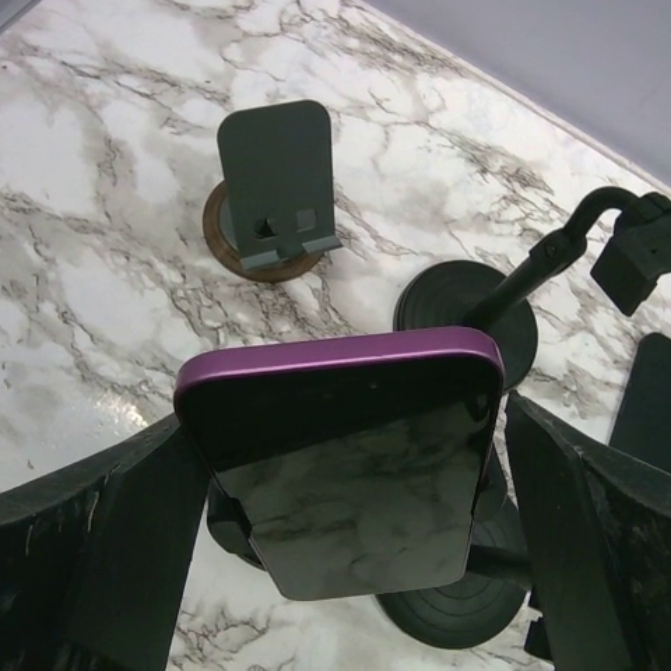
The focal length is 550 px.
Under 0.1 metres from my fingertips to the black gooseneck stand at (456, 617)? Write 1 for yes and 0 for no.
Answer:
0
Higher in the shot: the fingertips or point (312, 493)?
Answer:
In the shot, the fingertips appear higher than point (312, 493).
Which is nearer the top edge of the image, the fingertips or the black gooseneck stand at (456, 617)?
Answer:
The fingertips are closer to the top edge than the black gooseneck stand at (456, 617).
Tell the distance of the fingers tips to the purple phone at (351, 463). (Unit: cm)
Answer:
I estimate 2.0 centimetres.
